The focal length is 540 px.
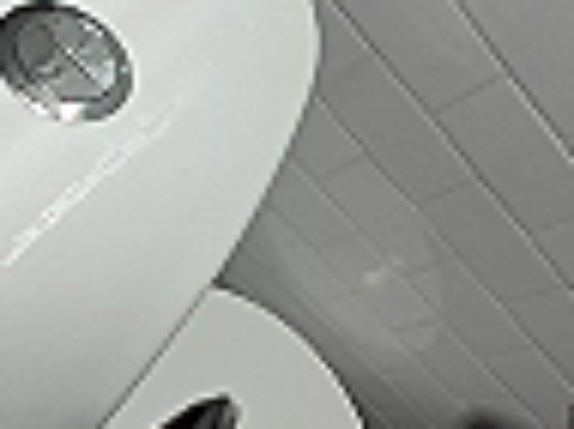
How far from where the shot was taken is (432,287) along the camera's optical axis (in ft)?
2.042

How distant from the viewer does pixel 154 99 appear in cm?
26.1

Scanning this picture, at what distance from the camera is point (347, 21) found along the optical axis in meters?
0.457

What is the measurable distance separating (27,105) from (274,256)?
0.513 metres

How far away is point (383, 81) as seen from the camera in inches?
18.87

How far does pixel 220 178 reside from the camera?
272mm

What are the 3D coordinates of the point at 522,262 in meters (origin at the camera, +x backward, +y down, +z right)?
(-0.542, 0.049, 0.237)

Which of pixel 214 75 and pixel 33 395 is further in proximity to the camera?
pixel 214 75

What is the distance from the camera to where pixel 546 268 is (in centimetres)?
53.3

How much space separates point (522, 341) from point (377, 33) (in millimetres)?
391

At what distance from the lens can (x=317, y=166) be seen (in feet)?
1.895

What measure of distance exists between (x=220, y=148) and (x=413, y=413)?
0.678 metres

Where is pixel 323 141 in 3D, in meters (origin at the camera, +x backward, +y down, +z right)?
(-0.551, -0.074, 0.037)

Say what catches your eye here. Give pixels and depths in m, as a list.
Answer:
- lid (268, 395): 0.688 m
- flush button (63, 57): 0.239 m

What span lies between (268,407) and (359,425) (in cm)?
15.1

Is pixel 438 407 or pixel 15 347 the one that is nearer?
pixel 15 347

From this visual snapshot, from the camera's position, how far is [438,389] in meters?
0.750

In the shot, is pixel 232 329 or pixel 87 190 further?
pixel 232 329
